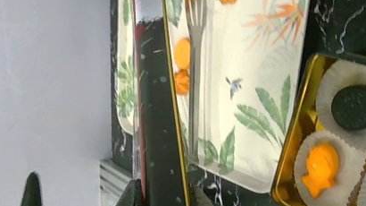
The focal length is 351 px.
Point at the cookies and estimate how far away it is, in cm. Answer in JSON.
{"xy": [354, 107], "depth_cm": 34.3}
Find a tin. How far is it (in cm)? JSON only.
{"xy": [293, 141], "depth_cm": 38.8}
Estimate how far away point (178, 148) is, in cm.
12.1
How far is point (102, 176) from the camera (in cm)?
91.9
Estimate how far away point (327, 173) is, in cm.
37.2
